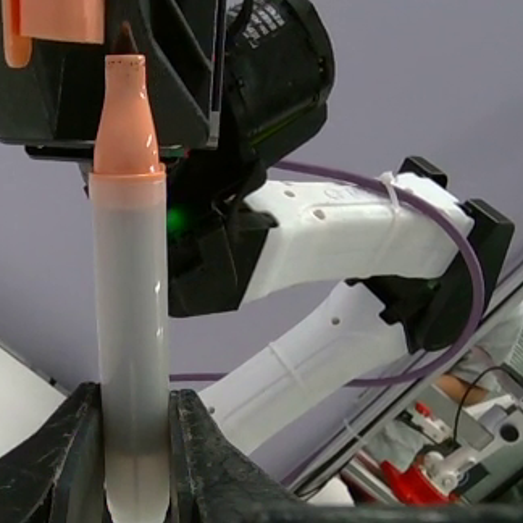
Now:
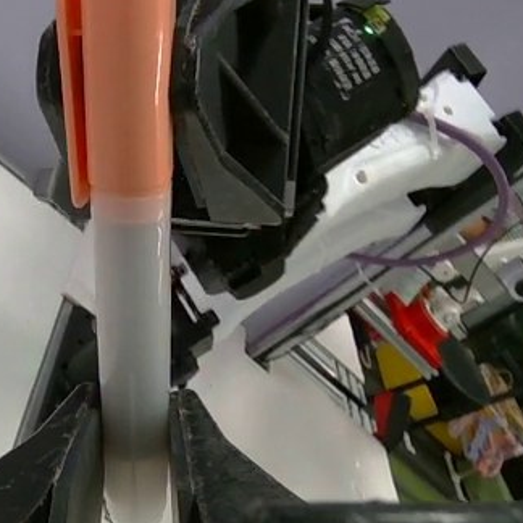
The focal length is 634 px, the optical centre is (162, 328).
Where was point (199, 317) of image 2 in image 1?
hidden
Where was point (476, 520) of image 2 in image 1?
on the gripper
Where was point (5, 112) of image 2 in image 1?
[5, 302]
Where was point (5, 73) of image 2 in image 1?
[6, 268]
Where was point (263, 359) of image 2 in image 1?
out of view
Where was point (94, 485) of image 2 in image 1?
on the gripper
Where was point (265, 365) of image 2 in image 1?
out of view
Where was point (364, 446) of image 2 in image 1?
out of view
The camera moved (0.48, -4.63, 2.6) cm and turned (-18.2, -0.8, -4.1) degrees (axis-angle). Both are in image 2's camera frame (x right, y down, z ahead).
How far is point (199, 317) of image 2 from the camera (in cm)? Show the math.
In image 1: hidden, so can't triangulate
Estimated depth ≈ 47.8 cm
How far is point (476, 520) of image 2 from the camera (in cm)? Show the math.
In image 1: it moves with the camera, so can't triangulate
Estimated depth ≈ 3.5 cm
